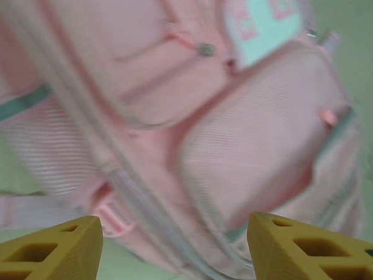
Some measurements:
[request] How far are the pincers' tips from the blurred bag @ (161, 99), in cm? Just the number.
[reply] 11.1
